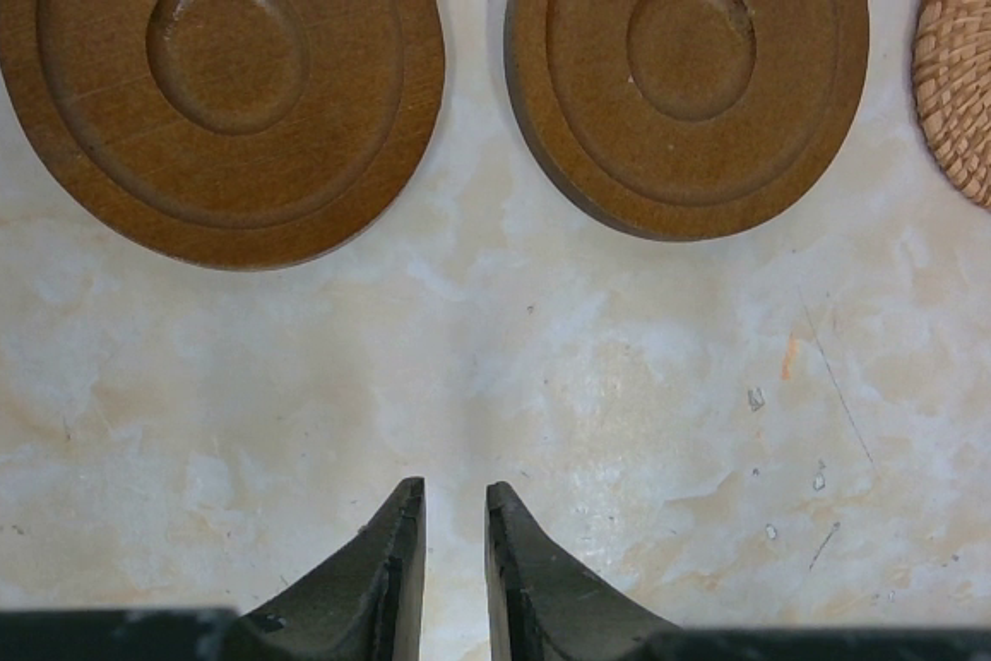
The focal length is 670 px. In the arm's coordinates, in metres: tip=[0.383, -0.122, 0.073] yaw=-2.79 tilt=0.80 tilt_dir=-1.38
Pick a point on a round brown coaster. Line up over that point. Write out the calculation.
Round brown coaster: pixel (950, 67)
Where the gripper would land: (429, 459)
Error right in the image ≈ 0.165 m
Error up in the image ≈ 0.123 m
Image right, in the arm's axes = (cos(yaw), sin(yaw)) = (cos(-2.79), sin(-2.79)) = (-0.939, -0.344)
Image up, in the arm's axes = (-sin(yaw), cos(yaw)) = (0.344, -0.939)
Move = error right × image right + error up × image up = 0.165 × (-0.939, -0.344) + 0.123 × (0.344, -0.939) = (-0.113, -0.172) m
Target = tip + move = (0.383, -0.122) + (-0.113, -0.172) = (0.270, -0.294) m
Distance to move = √((-0.113)² + (-0.172)²) = 0.206 m
Lined up before moving (within 0.02 m)? 0.206 ≥ 0.02, so no
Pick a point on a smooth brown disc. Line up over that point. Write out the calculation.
Smooth brown disc: pixel (235, 132)
Where the gripper would land: (429, 459)
Error right in the image ≈ -0.053 m
Error up in the image ≈ 0.091 m
Image right, in the arm's axes = (cos(yaw), sin(yaw)) = (cos(-2.79), sin(-2.79)) = (-0.939, -0.344)
Image up, in the arm's axes = (-sin(yaw), cos(yaw)) = (0.344, -0.939)
Move = error right × image right + error up × image up = -0.053 × (-0.939, -0.344) + 0.091 × (0.344, -0.939) = (0.081, -0.067) m
Target = tip + move = (0.383, -0.122) + (0.081, -0.067) = (0.464, -0.189) m
Distance to move = √(0.081² + (-0.067)²) = 0.105 m
Lined up before moving (within 0.02 m)? 0.105 ≥ 0.02, so no
